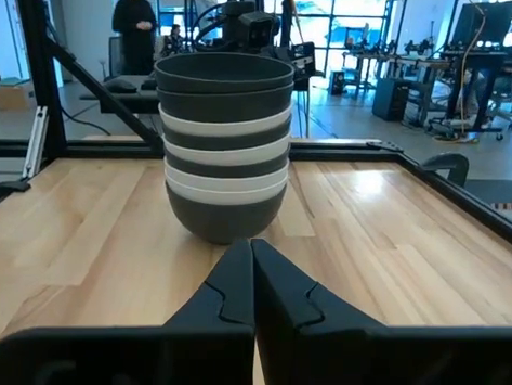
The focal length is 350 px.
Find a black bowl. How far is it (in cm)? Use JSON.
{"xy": [220, 223], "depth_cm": 39.2}
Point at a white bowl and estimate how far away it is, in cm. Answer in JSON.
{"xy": [257, 155], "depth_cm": 36.1}
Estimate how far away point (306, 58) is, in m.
0.581
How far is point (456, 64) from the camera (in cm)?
421.7
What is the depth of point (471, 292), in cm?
37.4
